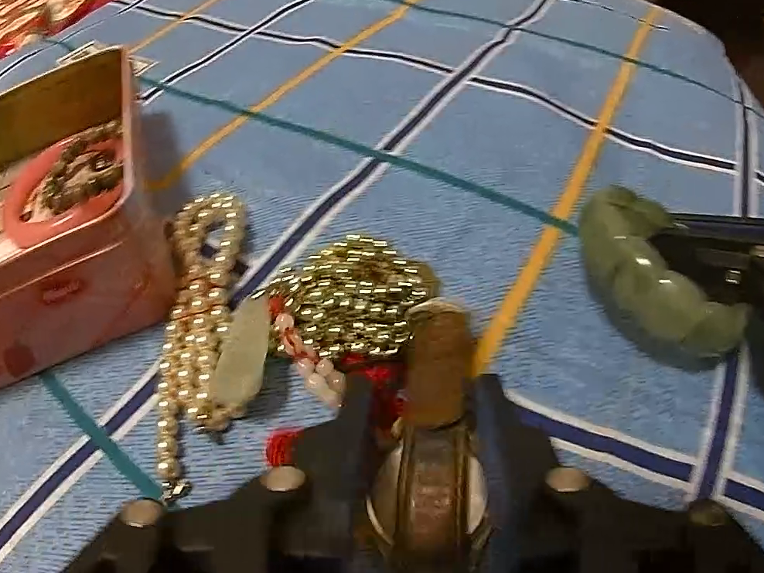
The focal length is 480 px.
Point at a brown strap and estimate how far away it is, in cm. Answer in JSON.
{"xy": [434, 414], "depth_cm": 10.9}
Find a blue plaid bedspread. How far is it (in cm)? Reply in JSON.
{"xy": [455, 104], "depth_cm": 22.4}
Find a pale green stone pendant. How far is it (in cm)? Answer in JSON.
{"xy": [241, 360], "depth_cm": 12.8}
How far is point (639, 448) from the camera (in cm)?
11.4
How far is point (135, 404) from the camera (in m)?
0.124
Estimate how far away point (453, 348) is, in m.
0.126
